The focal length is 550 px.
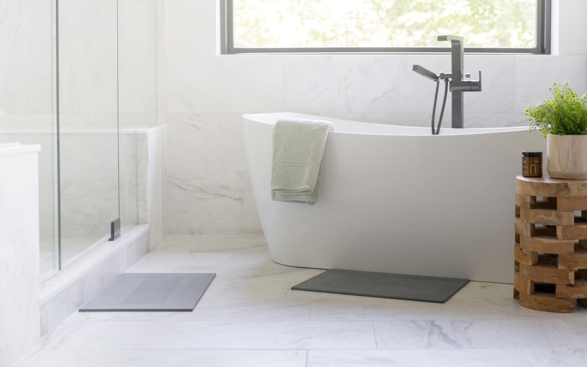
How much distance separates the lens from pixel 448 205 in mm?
2098

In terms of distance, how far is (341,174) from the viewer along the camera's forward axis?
7.25 feet

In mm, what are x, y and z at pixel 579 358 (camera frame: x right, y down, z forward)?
(775, 474, 1477)

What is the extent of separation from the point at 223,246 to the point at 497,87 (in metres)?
1.78

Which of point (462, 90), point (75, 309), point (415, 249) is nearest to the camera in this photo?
point (75, 309)

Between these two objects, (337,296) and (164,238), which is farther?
(164,238)

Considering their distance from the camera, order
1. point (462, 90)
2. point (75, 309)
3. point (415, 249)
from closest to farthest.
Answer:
point (75, 309), point (415, 249), point (462, 90)

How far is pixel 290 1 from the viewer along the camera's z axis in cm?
326

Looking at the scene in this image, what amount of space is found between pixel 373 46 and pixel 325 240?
1427 millimetres

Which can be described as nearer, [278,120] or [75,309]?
[75,309]

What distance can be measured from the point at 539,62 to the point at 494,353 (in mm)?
2121

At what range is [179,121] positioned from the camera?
3.17 meters

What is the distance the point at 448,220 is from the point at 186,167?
165 centimetres

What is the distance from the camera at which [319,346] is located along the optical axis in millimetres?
1582

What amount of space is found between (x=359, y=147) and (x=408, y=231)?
15.3 inches

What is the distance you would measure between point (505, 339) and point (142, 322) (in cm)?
113

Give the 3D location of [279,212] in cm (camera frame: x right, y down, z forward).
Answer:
(-6, 13, 241)

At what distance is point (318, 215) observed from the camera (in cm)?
231

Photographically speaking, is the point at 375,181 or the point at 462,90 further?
the point at 462,90

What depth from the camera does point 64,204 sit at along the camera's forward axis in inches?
73.9

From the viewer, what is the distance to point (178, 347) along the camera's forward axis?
1.58 metres

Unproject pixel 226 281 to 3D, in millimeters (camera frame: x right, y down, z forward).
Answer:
(-277, 406, 2262)

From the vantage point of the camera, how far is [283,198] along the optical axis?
2.26 metres
